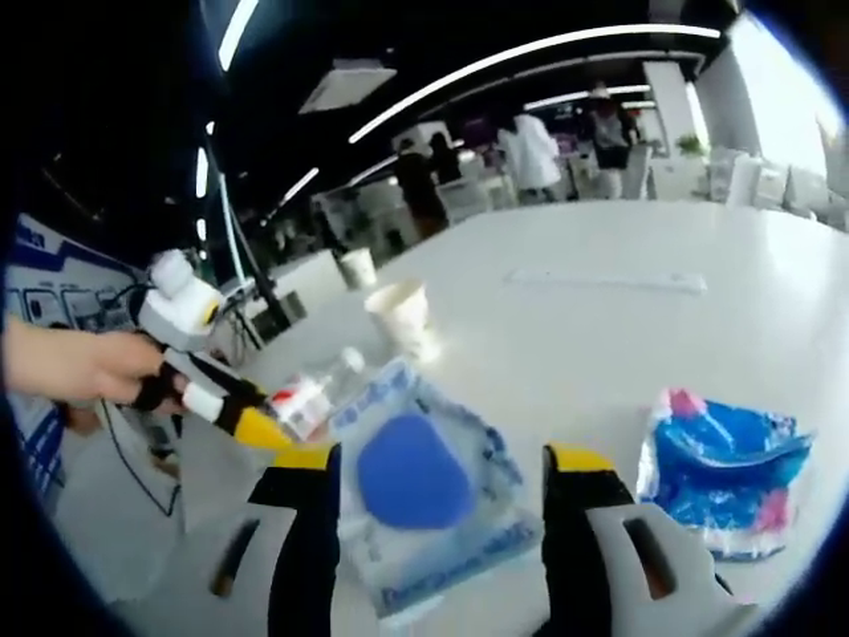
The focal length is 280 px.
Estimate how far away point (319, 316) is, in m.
0.597
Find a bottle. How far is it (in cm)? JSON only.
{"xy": [313, 392], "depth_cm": 25.0}
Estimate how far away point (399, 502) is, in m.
0.157
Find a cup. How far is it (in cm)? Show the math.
Location: (399, 311)
Endpoints: (379, 328), (428, 317)
Size in the image = sqrt((428 - 379)^2 + (328 - 317)^2) = 50 px
Actual size: about 5.1 cm
Distance from the camera = focal length * actual size / size in the image = 280 * 5.1 / 50 = 28.6 cm
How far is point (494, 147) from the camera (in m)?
2.884
